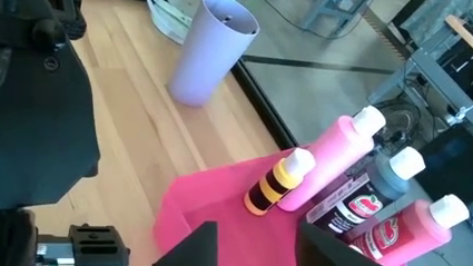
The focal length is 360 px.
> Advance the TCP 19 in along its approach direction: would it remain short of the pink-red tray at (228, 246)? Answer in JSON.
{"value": false}
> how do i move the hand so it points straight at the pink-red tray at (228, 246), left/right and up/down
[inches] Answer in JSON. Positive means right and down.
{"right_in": -0.4, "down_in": 6.1}
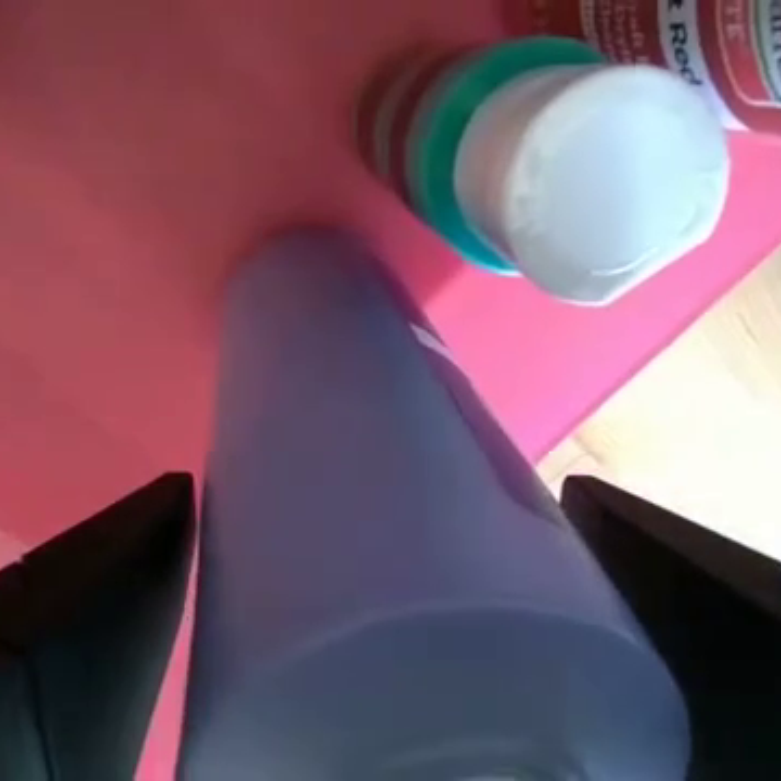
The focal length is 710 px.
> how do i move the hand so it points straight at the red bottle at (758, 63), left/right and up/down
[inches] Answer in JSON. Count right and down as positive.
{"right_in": 1.7, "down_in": -2.5}
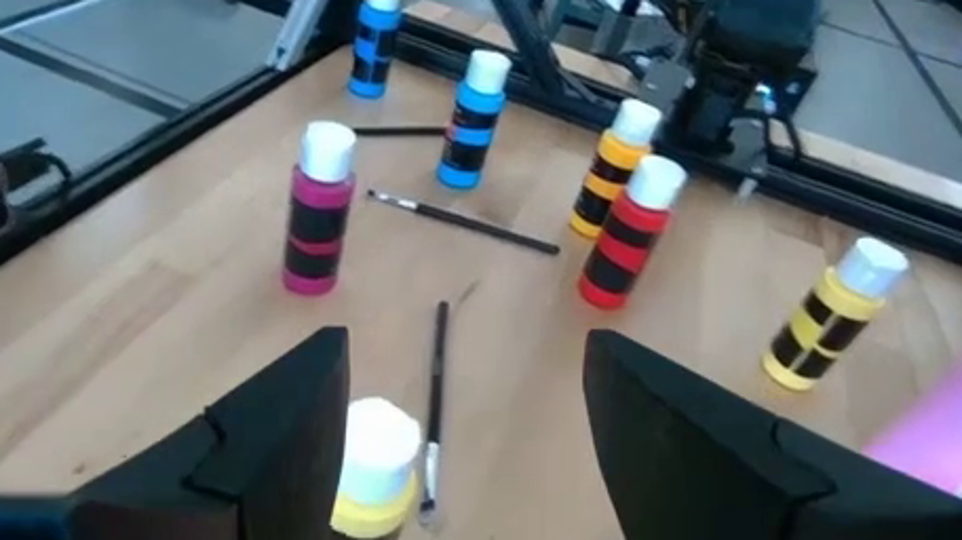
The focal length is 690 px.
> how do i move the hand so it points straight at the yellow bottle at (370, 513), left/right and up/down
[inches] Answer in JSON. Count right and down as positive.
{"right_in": -0.9, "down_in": 4.1}
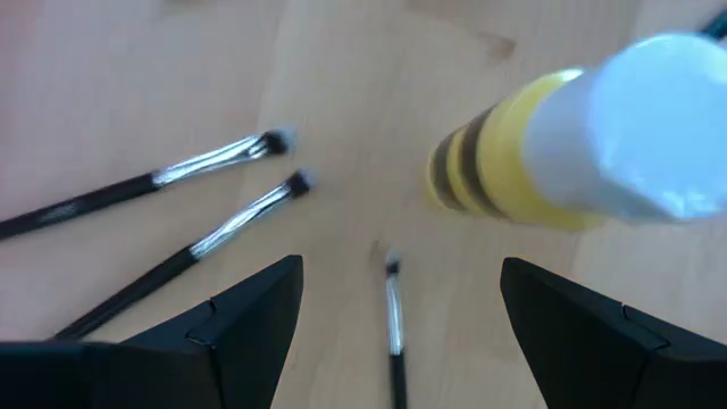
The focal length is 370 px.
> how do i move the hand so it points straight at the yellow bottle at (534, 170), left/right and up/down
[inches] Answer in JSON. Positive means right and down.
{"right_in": 0.9, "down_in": -1.5}
